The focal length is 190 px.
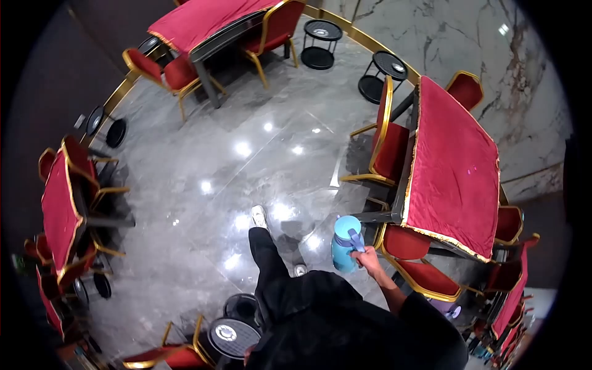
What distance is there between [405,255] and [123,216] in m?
2.414

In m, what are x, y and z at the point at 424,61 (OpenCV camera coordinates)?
(1.300, -1.156, 1.180)

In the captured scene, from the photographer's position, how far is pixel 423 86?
827 mm

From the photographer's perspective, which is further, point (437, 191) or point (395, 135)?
point (395, 135)

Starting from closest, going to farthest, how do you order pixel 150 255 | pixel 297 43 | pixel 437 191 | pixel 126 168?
pixel 437 191, pixel 150 255, pixel 126 168, pixel 297 43

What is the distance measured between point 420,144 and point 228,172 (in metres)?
1.319

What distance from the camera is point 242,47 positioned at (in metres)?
1.488

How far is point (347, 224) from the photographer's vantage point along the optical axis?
22.94 inches

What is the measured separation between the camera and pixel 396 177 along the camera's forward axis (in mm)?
1125

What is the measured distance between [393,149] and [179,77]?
5.253 feet

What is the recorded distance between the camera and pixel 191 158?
4.616 feet

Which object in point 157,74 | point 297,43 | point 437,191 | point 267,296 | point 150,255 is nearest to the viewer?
point 267,296

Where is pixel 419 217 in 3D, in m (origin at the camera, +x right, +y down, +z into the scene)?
(0.580, 0.156, 0.687)

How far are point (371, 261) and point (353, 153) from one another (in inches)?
45.51

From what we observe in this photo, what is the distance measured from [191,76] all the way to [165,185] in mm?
890

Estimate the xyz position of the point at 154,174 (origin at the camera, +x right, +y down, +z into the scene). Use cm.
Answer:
(-115.5, -6.5, 133.9)

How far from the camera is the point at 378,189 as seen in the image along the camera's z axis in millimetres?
1433

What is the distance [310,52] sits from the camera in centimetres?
159.2

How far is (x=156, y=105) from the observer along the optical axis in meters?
1.421

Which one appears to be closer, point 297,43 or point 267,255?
point 267,255

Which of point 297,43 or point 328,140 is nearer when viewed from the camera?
point 328,140

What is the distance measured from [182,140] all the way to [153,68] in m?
0.689

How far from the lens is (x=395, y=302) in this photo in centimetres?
36.4
